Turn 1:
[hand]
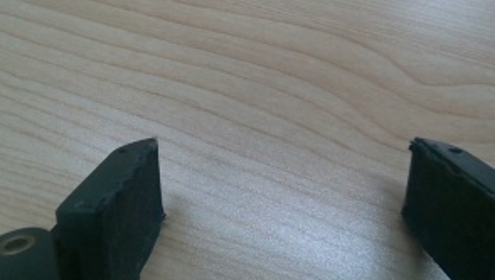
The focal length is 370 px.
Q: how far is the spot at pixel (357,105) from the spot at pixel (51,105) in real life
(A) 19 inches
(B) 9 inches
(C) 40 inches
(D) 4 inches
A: (D)
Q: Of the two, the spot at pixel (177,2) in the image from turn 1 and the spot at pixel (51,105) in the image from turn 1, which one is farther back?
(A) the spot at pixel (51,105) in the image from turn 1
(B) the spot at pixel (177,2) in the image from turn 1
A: (B)
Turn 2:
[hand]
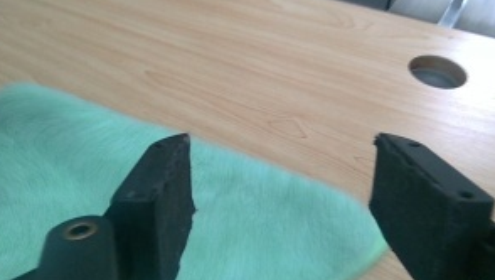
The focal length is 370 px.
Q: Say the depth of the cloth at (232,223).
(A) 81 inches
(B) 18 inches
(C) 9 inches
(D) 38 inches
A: (C)
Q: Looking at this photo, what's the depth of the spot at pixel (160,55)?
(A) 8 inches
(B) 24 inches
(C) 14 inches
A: (C)
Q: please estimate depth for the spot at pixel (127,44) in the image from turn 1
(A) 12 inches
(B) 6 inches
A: (B)
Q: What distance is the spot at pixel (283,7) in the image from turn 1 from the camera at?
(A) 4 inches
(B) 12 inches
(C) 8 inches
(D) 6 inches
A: (D)
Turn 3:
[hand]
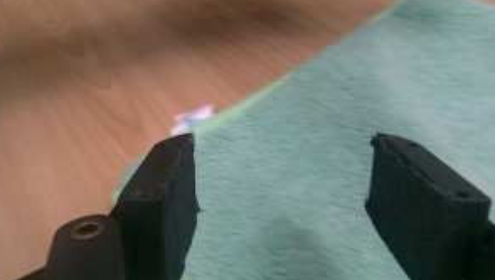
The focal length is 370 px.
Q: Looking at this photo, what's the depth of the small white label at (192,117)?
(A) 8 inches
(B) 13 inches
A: (A)
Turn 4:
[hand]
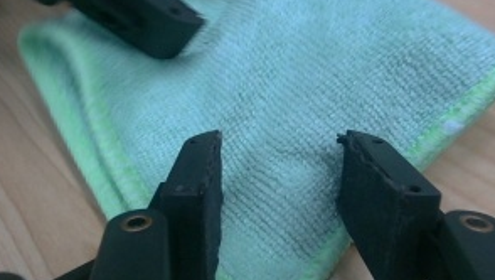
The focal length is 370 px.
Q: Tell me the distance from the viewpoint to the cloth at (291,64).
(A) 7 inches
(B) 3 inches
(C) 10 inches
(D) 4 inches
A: (D)
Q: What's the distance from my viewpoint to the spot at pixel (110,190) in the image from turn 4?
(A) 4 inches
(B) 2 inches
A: (A)
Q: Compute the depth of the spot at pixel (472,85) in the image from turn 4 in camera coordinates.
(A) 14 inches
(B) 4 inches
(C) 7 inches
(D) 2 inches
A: (B)
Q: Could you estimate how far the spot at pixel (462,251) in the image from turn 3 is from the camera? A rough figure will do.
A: 3 inches
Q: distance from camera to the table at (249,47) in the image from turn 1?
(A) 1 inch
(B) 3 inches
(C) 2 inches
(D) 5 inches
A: (D)
